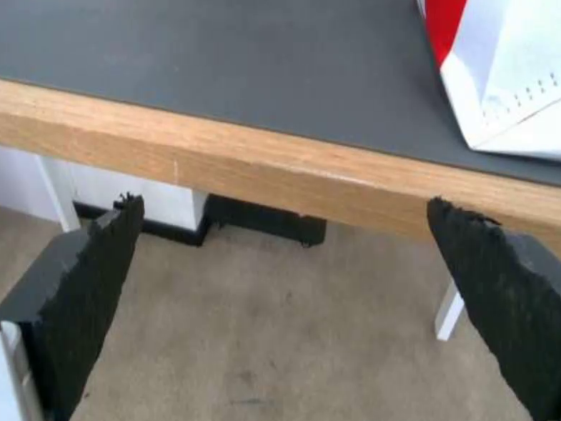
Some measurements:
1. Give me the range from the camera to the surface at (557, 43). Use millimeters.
173 mm
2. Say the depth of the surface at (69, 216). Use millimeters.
1254 mm
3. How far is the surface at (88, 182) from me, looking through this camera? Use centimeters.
125.2 cm
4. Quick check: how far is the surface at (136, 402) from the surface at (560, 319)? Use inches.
39.9 in
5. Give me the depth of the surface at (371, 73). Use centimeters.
26.4 cm
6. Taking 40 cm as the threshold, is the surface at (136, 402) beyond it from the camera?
Yes
